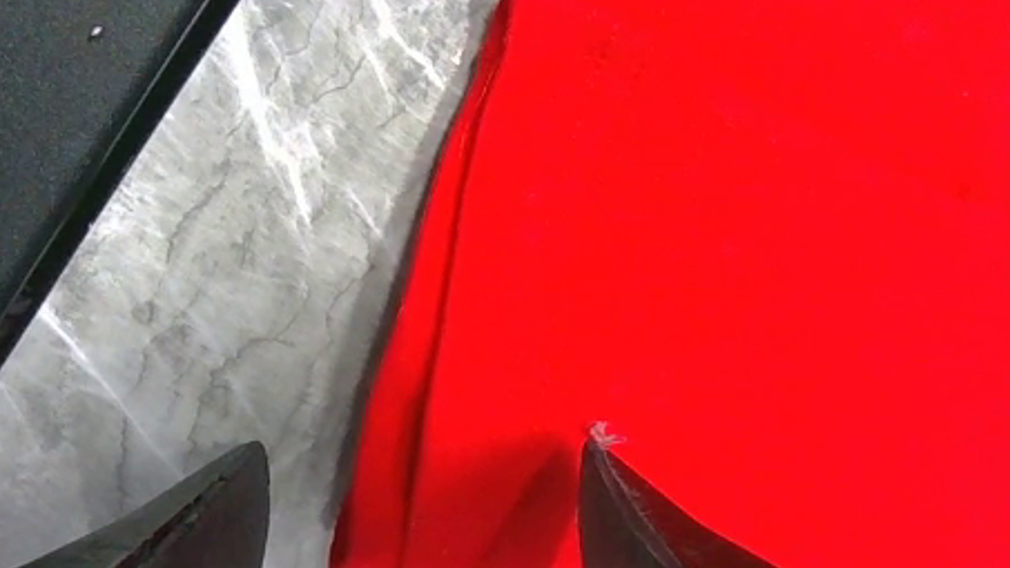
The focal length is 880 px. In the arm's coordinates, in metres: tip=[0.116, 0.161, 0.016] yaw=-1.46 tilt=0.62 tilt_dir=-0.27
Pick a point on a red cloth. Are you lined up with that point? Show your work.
Red cloth: pixel (785, 206)
Spot straight below the gripper: (418, 467)
Offset right in the picture ≈ 0.069 m
Offset up in the picture ≈ 0.041 m
Picture right, in the arm's axes = (cos(yaw), sin(yaw)) = (cos(-1.46), sin(-1.46)) = (0.111, -0.994)
Picture up, in the arm's axes = (-sin(yaw), cos(yaw)) = (0.994, 0.111)
Move = offset right × picture right + offset up × picture up = 0.069 × (0.111, -0.994) + 0.041 × (0.994, 0.111) = (0.048, -0.064) m
New position = tip + move = (0.116, 0.161) + (0.048, -0.064) = (0.164, 0.097) m
Length of the move = √(0.048² + (-0.064)²) = 0.080 m
Lined up (within 0.02 m)? 0.080 ≥ 0.02, so no
